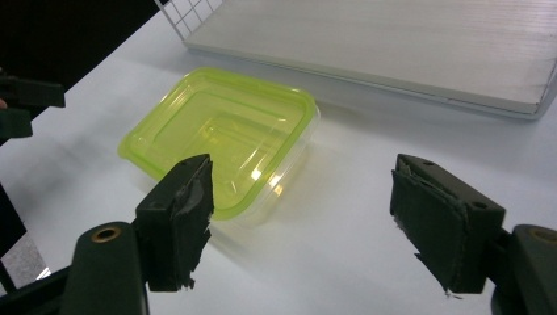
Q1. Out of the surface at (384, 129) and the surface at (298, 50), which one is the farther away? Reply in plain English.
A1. Of the surface at (384, 129) and the surface at (298, 50), the more distant from the viewpoint is the surface at (298, 50).

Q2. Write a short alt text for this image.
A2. A clear plastic container with a green lid sits on a white table in front of a robot gripper.

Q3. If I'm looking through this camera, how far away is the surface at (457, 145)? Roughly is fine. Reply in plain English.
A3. The camera is separated from the surface at (457, 145) by 20 centimetres.

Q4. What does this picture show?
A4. Two worn black gripper jaws are open over a white surface, with a green-lidded clear container nearby and a pale board with white wire sides behind it.

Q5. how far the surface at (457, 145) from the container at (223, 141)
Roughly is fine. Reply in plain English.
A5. In the real scene, the surface at (457, 145) and the container at (223, 141) are separated by 18 centimetres, point to point.

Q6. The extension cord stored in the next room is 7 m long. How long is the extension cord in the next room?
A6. 7 m

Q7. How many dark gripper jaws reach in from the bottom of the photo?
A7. Two

